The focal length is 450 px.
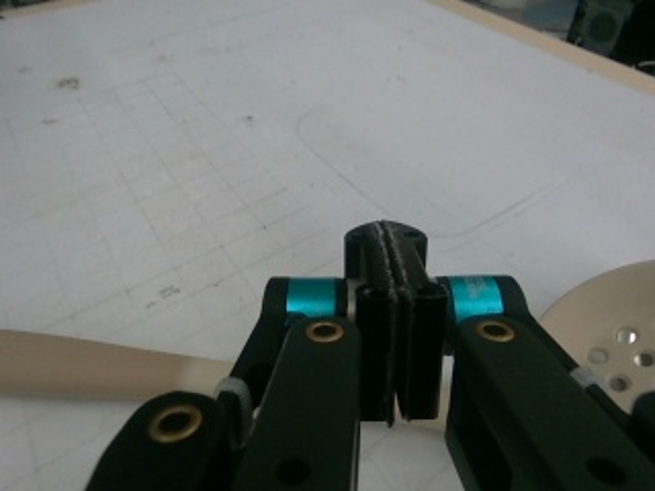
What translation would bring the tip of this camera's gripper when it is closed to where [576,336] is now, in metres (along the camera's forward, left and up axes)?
(0.051, -0.081, -0.028)

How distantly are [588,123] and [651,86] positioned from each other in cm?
8.1

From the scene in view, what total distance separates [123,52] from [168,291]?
0.898 feet

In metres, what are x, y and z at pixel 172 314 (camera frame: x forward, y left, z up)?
(0.192, 0.066, -0.030)

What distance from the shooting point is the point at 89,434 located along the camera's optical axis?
0.520 ft

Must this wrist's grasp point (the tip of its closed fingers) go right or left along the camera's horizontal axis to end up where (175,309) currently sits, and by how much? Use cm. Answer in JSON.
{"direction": "left", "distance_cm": 7.7}

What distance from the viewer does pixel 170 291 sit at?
0.20m

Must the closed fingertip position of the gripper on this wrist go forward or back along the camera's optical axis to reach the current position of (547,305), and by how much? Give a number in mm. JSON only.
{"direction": "forward", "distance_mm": 76}

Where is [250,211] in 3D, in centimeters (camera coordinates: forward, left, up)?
(23.5, 4.0, 1.8)

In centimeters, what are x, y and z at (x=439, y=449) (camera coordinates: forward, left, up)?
(15.1, -3.8, -7.0)

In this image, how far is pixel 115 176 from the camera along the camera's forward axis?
259 mm

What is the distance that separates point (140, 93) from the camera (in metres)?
0.33

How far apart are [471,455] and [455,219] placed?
0.17m

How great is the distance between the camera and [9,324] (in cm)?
19.2

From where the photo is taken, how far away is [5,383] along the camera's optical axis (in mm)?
165

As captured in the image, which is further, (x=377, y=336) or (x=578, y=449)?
(x=377, y=336)

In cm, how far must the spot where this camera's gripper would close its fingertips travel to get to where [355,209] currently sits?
12.4

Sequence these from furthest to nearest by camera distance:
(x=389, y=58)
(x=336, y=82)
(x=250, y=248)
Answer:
(x=389, y=58)
(x=336, y=82)
(x=250, y=248)

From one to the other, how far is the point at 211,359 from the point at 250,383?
4.41 inches

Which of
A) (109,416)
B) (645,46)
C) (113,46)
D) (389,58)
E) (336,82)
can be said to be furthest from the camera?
(645,46)

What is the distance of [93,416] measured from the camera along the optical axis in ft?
0.53

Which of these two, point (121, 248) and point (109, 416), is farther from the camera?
point (121, 248)

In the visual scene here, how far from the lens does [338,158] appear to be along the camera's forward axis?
265 millimetres

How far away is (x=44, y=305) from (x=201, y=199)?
89mm

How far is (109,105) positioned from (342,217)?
203 millimetres

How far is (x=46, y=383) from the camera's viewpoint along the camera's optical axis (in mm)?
163

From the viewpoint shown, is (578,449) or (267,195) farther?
(267,195)
